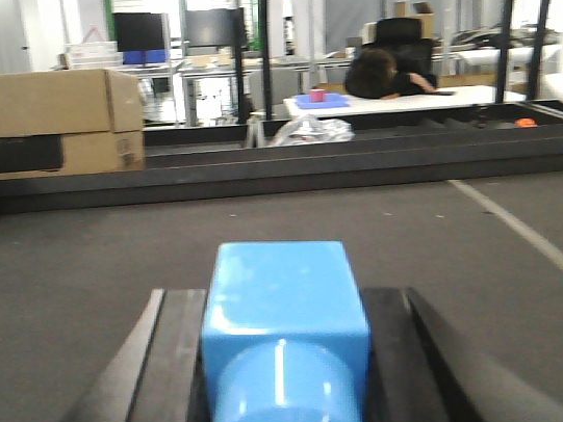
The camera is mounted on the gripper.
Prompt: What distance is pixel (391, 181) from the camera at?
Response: 110.8 cm

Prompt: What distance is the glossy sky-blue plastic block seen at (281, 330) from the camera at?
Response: 8.8 cm

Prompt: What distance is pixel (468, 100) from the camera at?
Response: 221.6 cm

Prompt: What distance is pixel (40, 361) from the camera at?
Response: 60.8 cm

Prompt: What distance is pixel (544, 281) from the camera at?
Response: 70.2 cm

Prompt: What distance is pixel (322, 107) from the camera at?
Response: 222.2 cm

